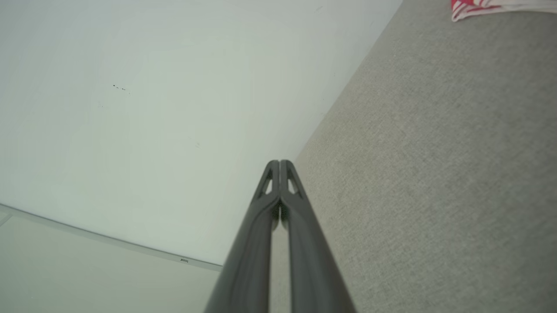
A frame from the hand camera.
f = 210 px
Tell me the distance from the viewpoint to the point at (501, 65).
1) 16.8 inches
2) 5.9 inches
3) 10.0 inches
2)

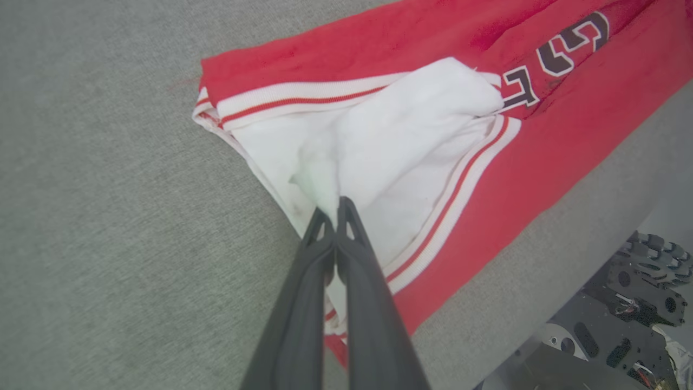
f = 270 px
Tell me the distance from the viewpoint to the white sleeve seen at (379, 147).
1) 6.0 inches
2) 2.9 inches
1)

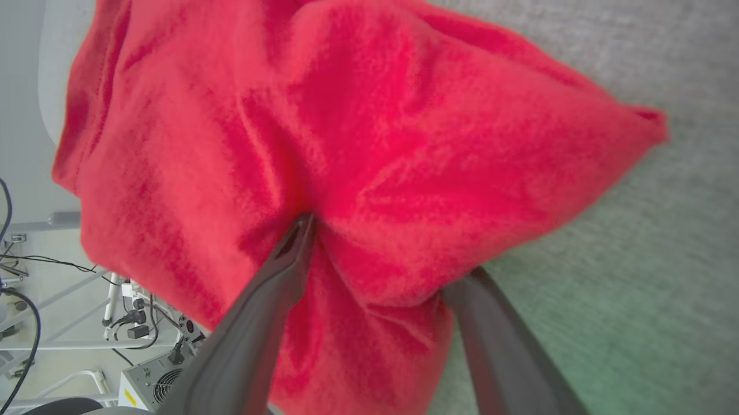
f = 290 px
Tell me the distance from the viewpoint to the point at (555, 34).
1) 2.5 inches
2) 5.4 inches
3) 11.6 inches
1)

